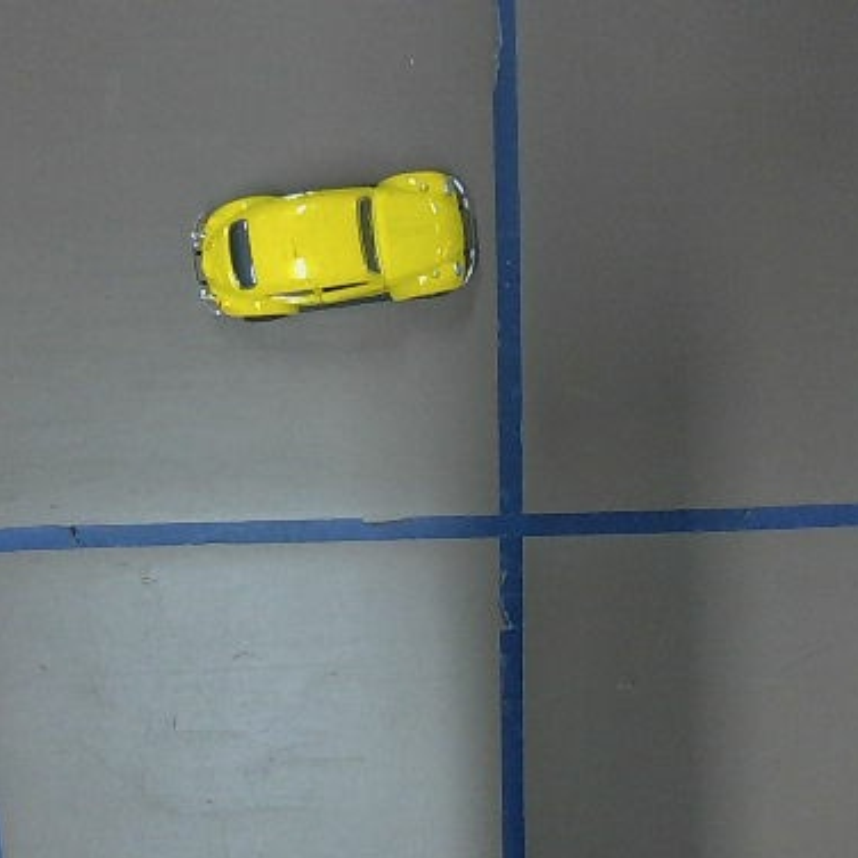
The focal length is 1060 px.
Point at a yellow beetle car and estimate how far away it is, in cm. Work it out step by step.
Location: (389, 240)
Endpoints: (197, 265), (473, 226)
Span in the image = √((473 - 197)² + (265 - 226)²) = 279 px
Physical span ≈ 11.2 cm
Distance from the camera = focal length × physical span / span in the image = 1060 × 11.2 / 279 = 42.6 cm
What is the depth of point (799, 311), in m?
0.44
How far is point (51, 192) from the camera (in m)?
0.44
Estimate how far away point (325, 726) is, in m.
0.48
